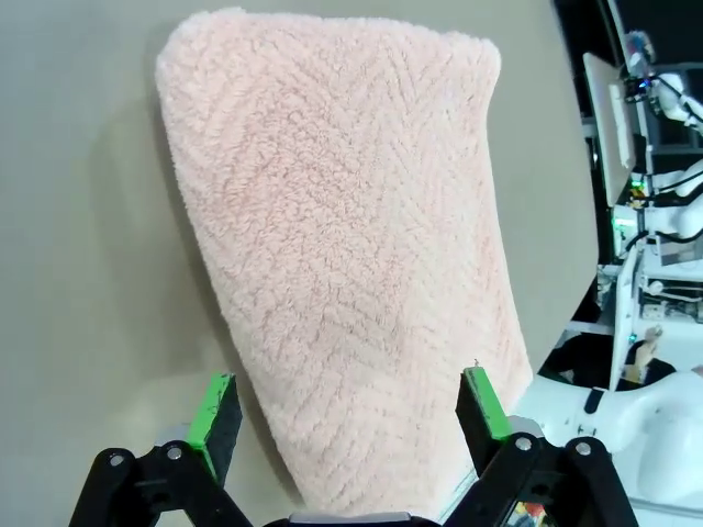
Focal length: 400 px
1. is point [497, 332] more distant from the lens than point [250, 262]
yes
2. Depth to point [297, 83], please. (Unit: cm)
14.0
3. quick q: point [625, 280] farther from cam than point [165, 410]?
yes
4. Please compute the straight-line distance between point [625, 280] and point [250, 262]. (Unit: cm)
176.3
